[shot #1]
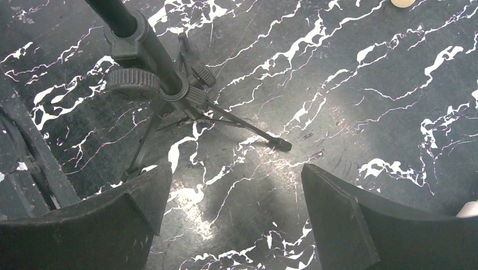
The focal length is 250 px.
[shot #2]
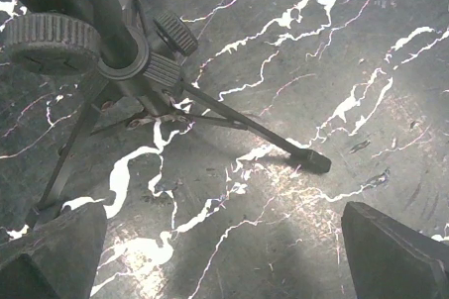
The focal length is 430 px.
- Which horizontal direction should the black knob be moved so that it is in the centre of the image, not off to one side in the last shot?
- Right
